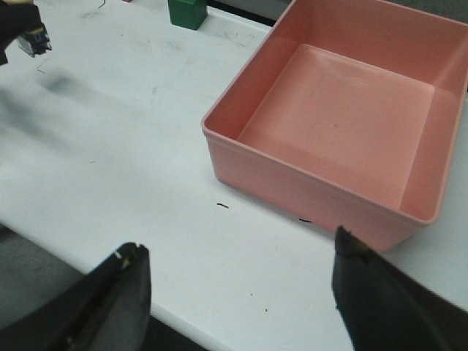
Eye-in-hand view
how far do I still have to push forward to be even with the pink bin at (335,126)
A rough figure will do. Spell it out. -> Thirty-nine centimetres.
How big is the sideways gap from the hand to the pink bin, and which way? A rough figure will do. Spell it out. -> Right fourteen centimetres.
